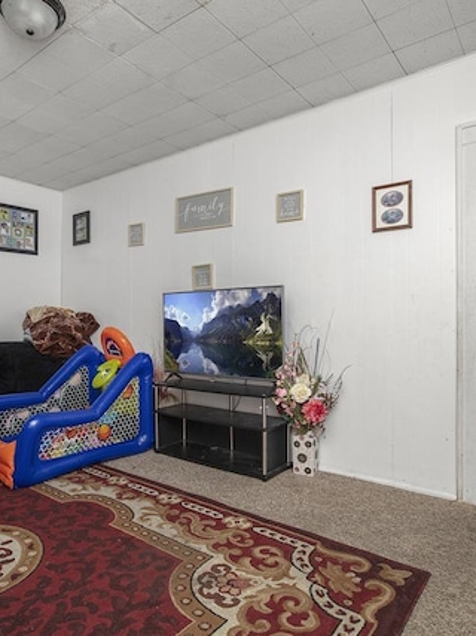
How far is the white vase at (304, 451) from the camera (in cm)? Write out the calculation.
Endpoints: (310, 431), (310, 476)
Real size ≈ 30.3 cm
Size in pixels = 476 − 431 = 45 px
Focal length ≈ 450 px
Distance = focal length × real size / size in pixels = 450 × 30.3 / 45 = 303.0 cm
